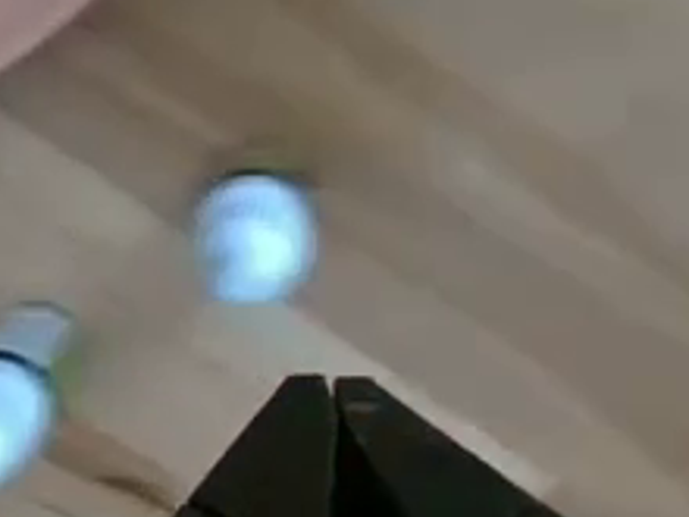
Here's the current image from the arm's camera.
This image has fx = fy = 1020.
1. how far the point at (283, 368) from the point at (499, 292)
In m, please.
0.042 m
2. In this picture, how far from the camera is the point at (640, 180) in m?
0.179 m
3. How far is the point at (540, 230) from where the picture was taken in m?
0.182 m
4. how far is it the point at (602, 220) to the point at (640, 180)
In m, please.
0.009 m
